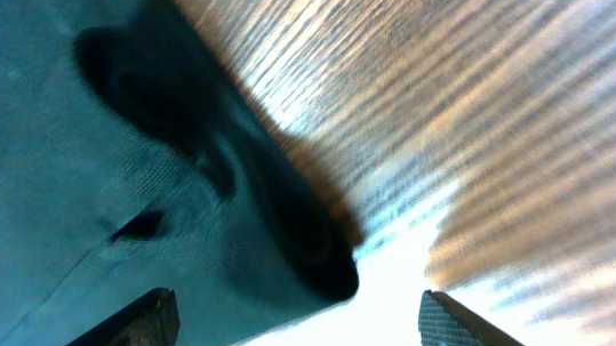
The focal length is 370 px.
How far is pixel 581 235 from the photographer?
8.3 centimetres

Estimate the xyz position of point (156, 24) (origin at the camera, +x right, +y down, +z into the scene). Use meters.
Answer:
(-0.038, -0.037, 0.091)

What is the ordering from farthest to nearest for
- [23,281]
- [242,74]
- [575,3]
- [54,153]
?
[23,281]
[54,153]
[242,74]
[575,3]

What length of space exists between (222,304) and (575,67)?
0.116 meters

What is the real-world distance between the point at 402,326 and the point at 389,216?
3.8cm

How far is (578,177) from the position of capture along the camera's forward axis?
0.078 metres

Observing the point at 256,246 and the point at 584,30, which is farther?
the point at 256,246

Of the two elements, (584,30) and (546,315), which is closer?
(584,30)

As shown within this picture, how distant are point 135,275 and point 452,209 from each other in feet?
0.368

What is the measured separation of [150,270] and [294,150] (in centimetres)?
7.4

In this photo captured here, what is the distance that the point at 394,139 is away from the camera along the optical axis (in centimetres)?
8.6

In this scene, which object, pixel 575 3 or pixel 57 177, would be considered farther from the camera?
pixel 57 177

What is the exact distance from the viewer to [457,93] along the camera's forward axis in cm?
7.8

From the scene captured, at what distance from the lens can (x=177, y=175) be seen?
0.103m

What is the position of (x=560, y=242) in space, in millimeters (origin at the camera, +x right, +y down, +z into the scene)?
(57, 16, 85)

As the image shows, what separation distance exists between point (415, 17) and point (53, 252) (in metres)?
0.160

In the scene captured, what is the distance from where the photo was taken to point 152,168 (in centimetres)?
10.6

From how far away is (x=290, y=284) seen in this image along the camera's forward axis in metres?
0.109

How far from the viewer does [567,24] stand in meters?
0.067

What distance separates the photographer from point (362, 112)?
0.086 metres

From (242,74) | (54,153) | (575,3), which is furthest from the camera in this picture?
(54,153)

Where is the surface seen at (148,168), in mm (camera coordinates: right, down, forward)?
(-46, -1, 106)
